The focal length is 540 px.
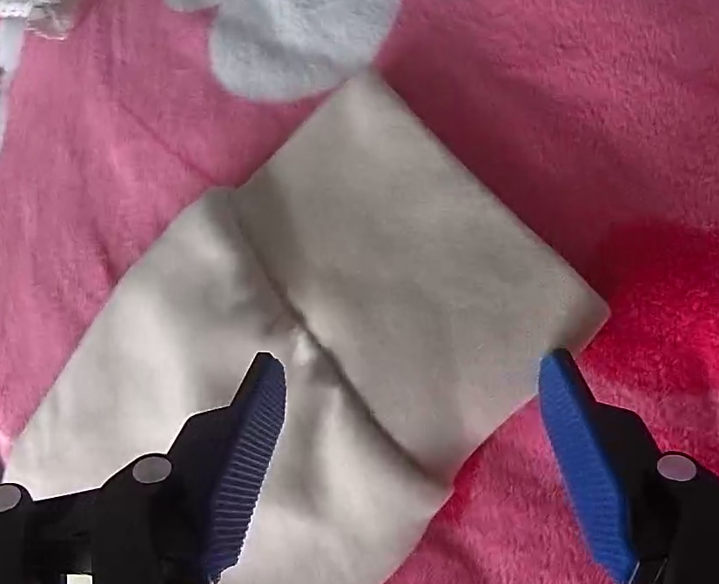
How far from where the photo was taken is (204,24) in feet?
0.69

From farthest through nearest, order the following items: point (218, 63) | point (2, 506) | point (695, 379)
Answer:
point (218, 63)
point (695, 379)
point (2, 506)

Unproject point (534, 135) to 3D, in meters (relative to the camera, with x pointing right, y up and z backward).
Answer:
(0.049, 0.044, -0.141)

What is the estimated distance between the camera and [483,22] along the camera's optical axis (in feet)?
0.50

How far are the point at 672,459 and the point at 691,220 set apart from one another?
72mm

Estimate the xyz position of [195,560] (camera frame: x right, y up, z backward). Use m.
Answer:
(-0.024, -0.039, -0.068)

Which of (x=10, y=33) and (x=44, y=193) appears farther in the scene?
(x=10, y=33)

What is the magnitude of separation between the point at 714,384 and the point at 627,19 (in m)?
0.11

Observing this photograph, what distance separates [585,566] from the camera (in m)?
0.12

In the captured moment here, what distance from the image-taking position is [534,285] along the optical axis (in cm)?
12.5

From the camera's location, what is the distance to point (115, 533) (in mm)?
67

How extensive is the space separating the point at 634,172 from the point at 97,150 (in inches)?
8.50

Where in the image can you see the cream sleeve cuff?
(399, 251)

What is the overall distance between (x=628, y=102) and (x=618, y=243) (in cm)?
4.2

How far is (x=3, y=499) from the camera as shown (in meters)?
0.07

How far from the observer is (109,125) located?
0.22 meters

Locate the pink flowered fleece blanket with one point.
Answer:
[706, 27]

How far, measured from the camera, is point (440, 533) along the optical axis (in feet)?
0.44

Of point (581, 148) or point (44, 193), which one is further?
point (44, 193)
